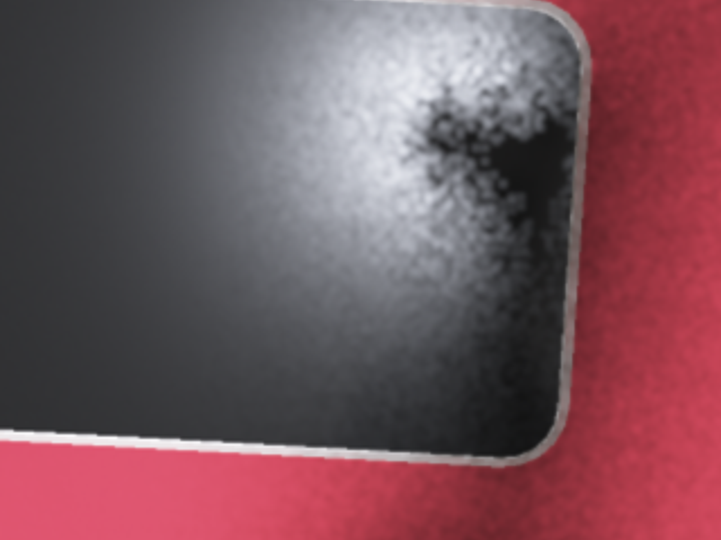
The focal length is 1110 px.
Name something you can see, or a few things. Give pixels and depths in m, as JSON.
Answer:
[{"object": "phone", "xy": [172, 210], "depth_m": 0.179}]

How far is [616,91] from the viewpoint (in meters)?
0.178

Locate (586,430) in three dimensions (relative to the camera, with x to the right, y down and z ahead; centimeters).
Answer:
(3.8, 2.7, 18.5)

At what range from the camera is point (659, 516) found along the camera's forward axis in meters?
0.186

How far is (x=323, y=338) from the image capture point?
0.587 feet

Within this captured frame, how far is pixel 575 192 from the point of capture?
173 millimetres

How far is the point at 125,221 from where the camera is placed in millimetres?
180

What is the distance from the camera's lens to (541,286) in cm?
17.5

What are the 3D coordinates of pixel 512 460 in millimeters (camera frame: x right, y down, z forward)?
(25, 31, 179)

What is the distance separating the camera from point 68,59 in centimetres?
17.8

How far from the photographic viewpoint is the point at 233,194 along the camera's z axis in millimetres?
178
